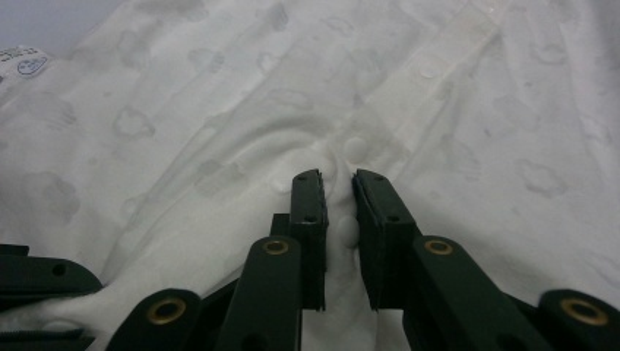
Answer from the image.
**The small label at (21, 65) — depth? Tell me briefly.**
About 5.5 inches from the camera.

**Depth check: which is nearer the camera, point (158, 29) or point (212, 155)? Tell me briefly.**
Point (212, 155), it seems.

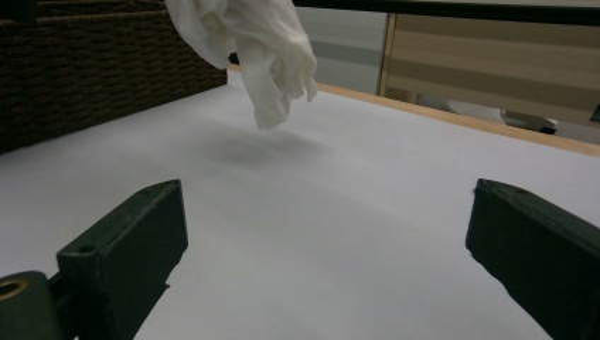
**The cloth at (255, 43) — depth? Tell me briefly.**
About 10.4 inches from the camera.

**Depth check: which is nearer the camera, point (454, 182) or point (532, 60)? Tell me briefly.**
Point (454, 182), it seems.

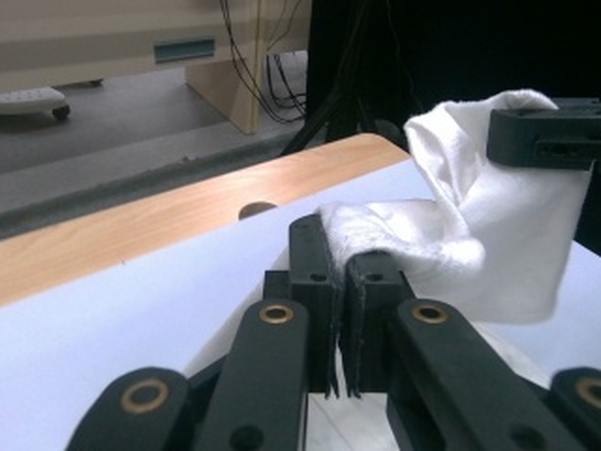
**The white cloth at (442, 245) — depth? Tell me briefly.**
About 4.5 inches from the camera.

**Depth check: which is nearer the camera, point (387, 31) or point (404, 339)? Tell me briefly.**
Point (404, 339), it seems.

